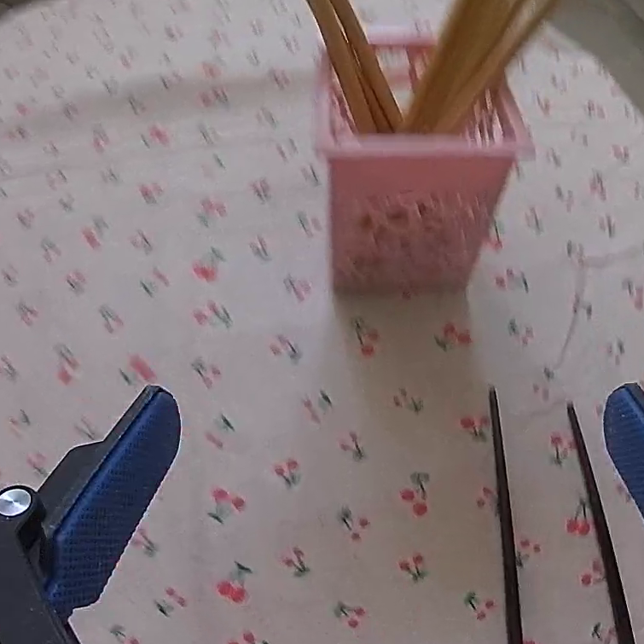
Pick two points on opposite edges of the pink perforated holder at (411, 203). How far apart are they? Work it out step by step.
Actual size ~ 6.6 cm
Edges: (328, 169), (510, 169)
Size in the image = 510 - 328 = 182 px
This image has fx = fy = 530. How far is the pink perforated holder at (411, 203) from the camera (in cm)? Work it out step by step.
Depth = focal length * actual size / size in the image = 530 * 6.6 / 182 = 19.2 cm
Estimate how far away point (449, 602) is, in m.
0.181
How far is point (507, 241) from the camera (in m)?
0.285
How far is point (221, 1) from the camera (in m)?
0.384
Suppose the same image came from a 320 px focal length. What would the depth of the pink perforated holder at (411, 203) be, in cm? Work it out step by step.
Depth = focal length * actual size / size in the image = 320 * 6.6 / 182 = 11.6 cm
